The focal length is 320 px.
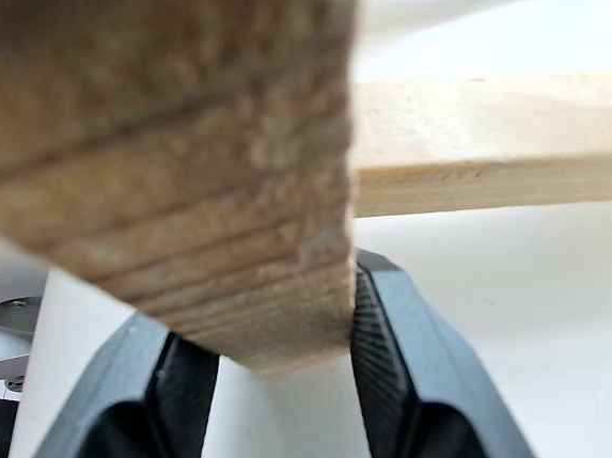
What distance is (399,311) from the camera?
6.4 cm

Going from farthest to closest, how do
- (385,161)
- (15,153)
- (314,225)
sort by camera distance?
(385,161) > (314,225) > (15,153)

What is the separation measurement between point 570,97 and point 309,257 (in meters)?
0.102

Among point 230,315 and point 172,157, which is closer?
point 172,157

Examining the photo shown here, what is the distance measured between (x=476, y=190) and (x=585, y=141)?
1.41 inches

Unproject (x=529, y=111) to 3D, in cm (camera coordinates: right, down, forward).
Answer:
(6.6, -3.5, 9.9)

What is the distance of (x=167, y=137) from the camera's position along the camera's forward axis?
3.7 cm

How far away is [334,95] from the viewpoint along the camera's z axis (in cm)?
3.7

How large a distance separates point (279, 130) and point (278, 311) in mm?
38

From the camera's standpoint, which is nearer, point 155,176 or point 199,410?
point 155,176

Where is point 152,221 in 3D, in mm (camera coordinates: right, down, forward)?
(-22, -1, 45)

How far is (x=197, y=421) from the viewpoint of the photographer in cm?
6.6

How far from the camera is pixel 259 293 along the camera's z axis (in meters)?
0.060

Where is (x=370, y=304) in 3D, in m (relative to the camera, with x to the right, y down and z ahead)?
(0.013, 0.015, 0.066)

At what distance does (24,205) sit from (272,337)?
0.170ft

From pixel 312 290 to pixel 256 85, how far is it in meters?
0.039

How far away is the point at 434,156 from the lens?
86 mm

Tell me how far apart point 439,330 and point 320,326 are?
0.026m

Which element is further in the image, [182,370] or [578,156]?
[578,156]

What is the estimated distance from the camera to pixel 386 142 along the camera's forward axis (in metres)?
0.086

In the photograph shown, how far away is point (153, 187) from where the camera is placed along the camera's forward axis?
0.041 metres

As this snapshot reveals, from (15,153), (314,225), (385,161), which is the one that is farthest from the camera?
(385,161)

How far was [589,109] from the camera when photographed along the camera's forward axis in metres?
0.099
